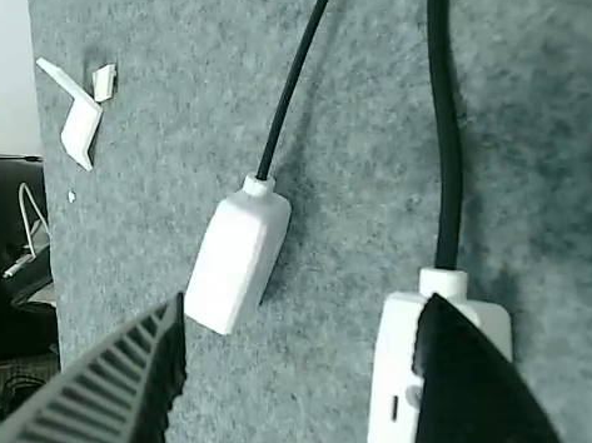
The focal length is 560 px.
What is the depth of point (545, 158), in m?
0.14
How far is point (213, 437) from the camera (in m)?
0.25
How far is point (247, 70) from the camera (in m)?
0.23
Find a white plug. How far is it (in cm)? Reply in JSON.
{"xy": [244, 234], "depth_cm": 19.6}
